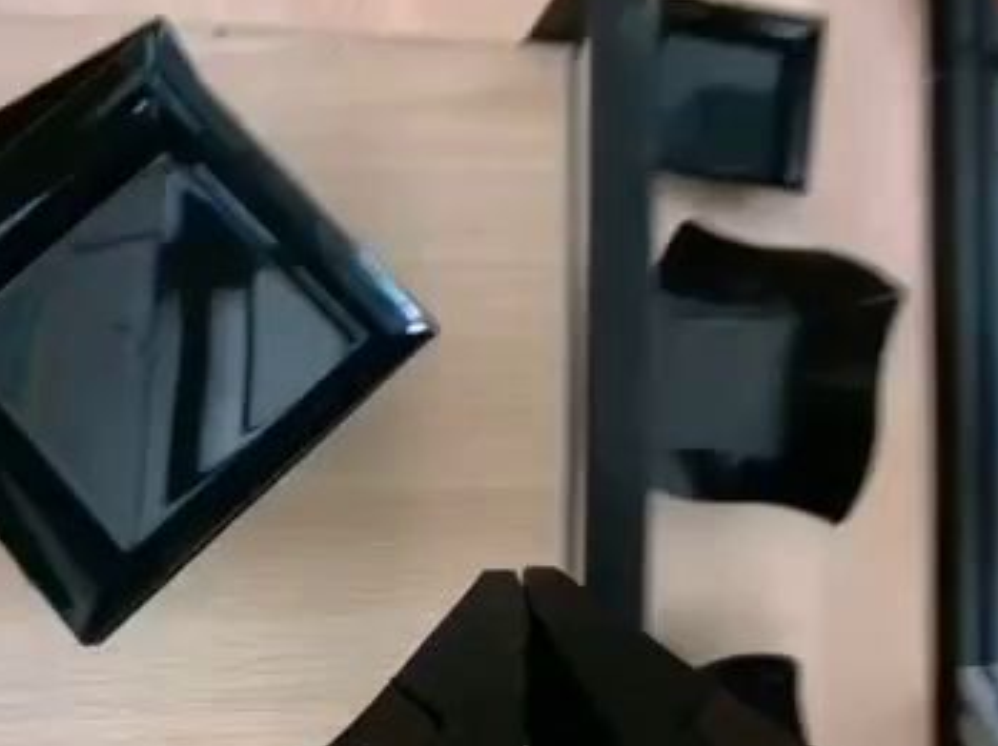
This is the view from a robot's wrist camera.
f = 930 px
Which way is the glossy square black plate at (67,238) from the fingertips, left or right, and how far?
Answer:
Left: 63mm
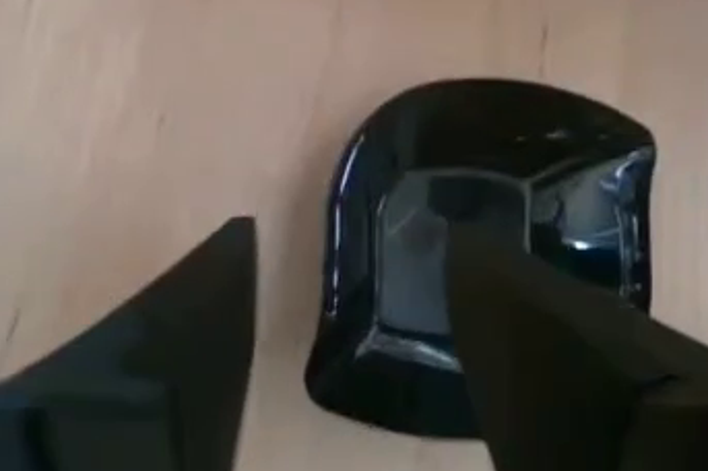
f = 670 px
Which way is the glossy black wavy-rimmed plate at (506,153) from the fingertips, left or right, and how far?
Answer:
Right: 40mm
